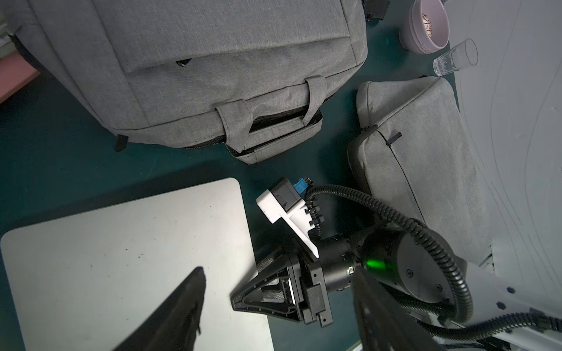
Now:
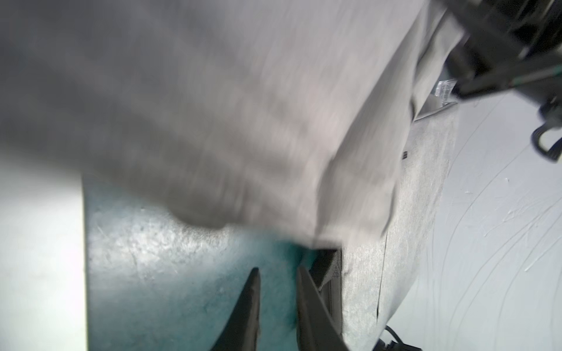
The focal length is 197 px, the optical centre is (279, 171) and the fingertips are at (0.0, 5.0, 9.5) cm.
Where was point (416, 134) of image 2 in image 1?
[405, 117]
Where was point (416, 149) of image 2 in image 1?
[411, 126]
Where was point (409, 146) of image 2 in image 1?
[402, 127]
